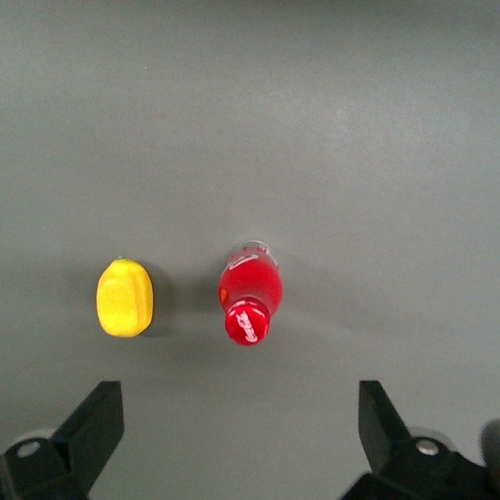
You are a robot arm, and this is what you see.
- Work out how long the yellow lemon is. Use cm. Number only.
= 7.5
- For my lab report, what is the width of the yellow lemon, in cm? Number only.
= 5.3
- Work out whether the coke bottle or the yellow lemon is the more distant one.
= yellow lemon
